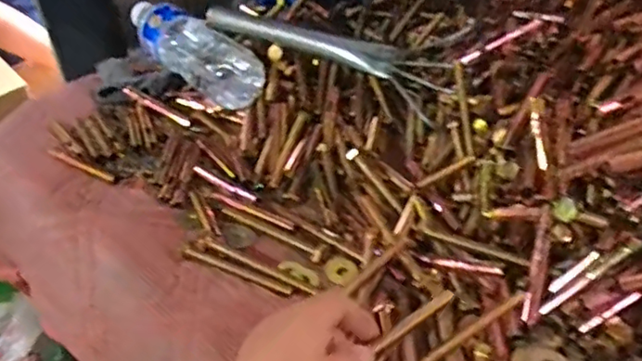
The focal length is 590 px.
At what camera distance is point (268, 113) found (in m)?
0.60

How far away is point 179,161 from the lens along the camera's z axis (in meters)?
0.56

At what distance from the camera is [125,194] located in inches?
20.89

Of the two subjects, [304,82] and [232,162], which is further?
[304,82]

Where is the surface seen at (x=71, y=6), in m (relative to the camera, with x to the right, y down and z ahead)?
(-0.345, -0.241, 0.814)

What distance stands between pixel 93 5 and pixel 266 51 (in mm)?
358

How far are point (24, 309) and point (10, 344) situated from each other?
50mm

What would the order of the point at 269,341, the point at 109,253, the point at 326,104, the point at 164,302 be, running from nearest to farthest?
the point at 269,341
the point at 164,302
the point at 109,253
the point at 326,104

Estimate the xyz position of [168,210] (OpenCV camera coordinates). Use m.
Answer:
(-0.137, 0.027, 0.522)

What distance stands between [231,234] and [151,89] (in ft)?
0.75

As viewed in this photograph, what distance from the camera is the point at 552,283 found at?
0.43 meters

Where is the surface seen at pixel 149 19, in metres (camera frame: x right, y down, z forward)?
(-0.186, -0.175, 0.641)

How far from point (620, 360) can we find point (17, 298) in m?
0.71

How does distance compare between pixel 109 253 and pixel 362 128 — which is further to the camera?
pixel 362 128

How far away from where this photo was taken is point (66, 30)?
838mm

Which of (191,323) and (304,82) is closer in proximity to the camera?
(191,323)

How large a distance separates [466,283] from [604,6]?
278 millimetres

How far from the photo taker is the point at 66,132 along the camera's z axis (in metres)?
0.61

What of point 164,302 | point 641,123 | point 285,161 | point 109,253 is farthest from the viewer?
point 285,161

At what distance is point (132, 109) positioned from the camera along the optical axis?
619 millimetres

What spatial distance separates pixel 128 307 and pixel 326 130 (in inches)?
10.00

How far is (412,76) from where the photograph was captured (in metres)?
0.58

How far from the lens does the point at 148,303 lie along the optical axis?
44.1 centimetres
